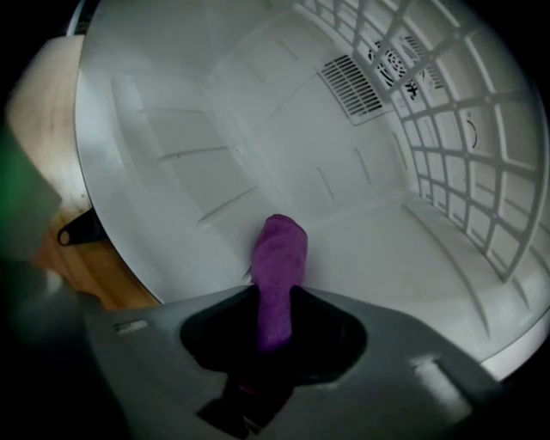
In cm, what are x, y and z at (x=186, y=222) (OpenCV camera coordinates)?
(-6.9, 0.3, 8.8)

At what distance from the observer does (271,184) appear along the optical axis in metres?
0.206

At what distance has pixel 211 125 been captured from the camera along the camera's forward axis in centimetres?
14.2

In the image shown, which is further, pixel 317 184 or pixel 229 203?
pixel 317 184

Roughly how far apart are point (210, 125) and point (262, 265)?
185mm

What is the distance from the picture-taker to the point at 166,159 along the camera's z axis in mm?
85

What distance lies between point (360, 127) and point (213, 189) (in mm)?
199

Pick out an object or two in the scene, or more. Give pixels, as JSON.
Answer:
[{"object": "wire shelf", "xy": [463, 155]}]

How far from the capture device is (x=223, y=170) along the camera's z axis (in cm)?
13.7

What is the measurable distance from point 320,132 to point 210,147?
144 mm

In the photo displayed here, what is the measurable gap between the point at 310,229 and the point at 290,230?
0.110 m

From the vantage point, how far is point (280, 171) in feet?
0.651

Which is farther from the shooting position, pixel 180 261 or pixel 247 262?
pixel 247 262

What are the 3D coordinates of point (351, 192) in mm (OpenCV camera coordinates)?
(112, -40, 176)

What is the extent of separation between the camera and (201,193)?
107 mm

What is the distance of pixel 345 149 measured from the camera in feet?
0.507

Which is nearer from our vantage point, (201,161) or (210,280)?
(210,280)

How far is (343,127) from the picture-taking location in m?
0.143
